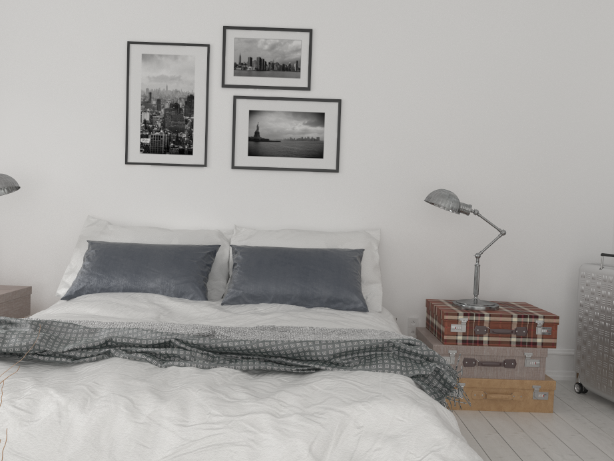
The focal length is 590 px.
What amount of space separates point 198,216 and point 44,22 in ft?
5.36

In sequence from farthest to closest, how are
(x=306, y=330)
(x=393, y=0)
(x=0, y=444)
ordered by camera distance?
(x=393, y=0) > (x=306, y=330) > (x=0, y=444)

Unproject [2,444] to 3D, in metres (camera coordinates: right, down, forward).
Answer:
(-0.86, 0.60, 1.66)

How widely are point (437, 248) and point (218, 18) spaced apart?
2.12 meters

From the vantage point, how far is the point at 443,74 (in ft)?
13.0

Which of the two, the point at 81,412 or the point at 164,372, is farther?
the point at 164,372

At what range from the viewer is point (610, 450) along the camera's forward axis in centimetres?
280

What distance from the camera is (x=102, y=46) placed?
395 centimetres

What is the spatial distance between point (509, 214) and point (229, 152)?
1932 mm

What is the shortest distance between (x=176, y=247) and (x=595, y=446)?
8.12 ft

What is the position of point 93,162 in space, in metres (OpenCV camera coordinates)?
(-1.43, -0.45, 3.97)

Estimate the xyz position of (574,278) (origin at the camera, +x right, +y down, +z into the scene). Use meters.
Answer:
(1.82, 0.33, 4.01)

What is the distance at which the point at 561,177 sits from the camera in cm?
399

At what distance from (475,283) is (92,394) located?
239 cm

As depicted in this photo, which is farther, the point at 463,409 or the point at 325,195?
the point at 325,195

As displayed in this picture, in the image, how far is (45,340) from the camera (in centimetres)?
215

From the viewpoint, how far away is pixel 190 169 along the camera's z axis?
157 inches

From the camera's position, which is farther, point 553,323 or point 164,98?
point 164,98

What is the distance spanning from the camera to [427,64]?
3959mm

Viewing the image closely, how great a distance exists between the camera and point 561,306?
402cm

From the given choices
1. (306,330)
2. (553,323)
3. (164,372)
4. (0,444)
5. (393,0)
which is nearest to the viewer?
(0,444)

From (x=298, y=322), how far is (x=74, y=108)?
2.30 m

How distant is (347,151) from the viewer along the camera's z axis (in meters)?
3.98
